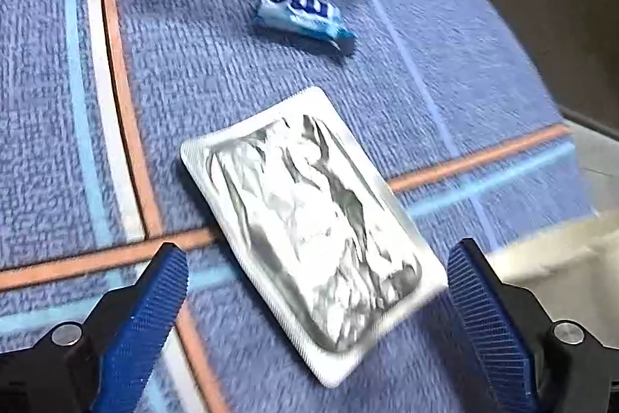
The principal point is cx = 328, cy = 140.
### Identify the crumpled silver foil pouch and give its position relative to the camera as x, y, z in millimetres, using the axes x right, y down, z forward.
-3, 30, 144

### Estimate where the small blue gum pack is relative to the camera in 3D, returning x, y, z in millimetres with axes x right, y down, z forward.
-8, -59, 186

